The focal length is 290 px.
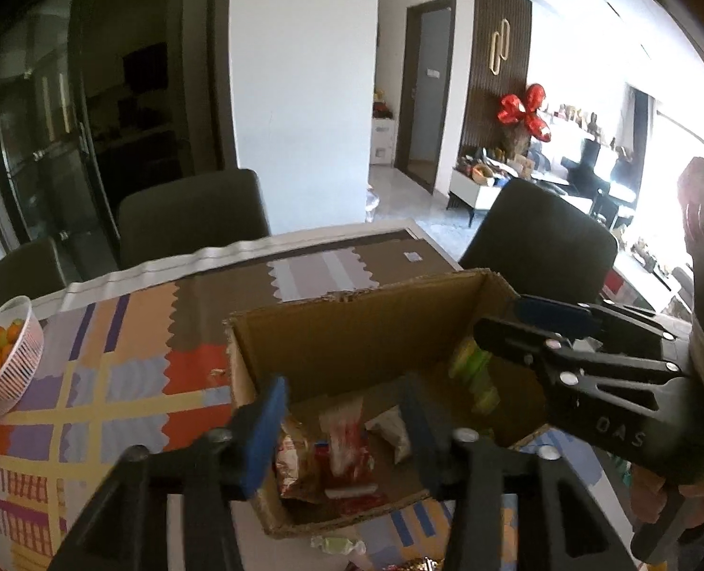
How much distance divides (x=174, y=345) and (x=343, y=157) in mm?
1139

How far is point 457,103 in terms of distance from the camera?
6.529 feet

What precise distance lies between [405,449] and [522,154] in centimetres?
280.5

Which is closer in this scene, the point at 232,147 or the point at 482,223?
the point at 482,223

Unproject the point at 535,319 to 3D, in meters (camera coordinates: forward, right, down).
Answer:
(0.148, 0.110, 0.018)

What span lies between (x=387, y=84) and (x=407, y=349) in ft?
12.295

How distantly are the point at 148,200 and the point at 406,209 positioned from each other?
2.150 m

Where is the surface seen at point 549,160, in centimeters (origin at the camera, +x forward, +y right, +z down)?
(265.3, 234.4, -153.4)

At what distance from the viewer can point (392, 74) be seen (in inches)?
110.55

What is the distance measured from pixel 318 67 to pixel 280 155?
425 mm

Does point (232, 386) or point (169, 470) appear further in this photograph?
point (232, 386)

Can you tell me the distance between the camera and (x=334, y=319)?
21.9 centimetres

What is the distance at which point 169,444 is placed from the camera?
0.774ft

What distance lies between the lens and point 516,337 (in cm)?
12.2

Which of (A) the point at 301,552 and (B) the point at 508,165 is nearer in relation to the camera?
(A) the point at 301,552

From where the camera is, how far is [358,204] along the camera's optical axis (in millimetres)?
1432

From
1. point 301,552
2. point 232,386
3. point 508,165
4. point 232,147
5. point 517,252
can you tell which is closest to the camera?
point 232,386

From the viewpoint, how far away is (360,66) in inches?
38.54

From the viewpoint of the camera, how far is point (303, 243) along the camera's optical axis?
0.550 m

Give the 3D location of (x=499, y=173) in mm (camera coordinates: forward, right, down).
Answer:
(1981, 1166, -899)

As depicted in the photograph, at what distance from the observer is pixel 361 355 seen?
260 mm

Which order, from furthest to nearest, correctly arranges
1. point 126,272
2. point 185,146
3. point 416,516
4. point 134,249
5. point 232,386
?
point 185,146, point 134,249, point 126,272, point 416,516, point 232,386

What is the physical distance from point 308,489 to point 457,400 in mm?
189
